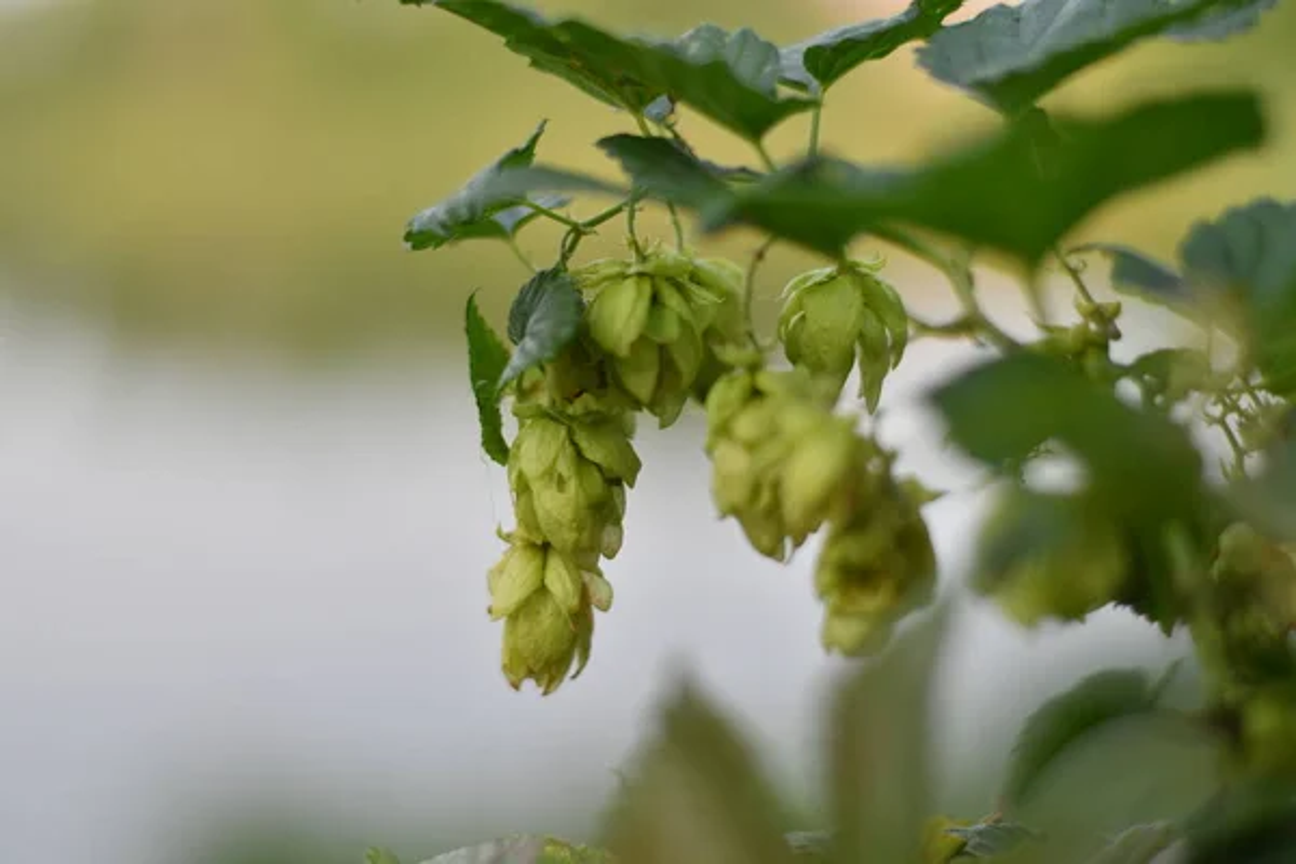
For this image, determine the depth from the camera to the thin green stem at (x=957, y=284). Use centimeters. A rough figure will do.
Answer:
Approx. 39 cm.
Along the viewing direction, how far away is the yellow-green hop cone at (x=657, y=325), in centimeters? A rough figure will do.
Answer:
Approx. 44 cm.
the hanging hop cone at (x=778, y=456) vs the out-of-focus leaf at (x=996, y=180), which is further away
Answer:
The hanging hop cone.
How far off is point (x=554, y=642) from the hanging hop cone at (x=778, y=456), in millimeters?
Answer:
Approx. 114 mm.
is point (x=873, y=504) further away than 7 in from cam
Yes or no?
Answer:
Yes.
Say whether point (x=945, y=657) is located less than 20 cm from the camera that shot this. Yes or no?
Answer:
No.
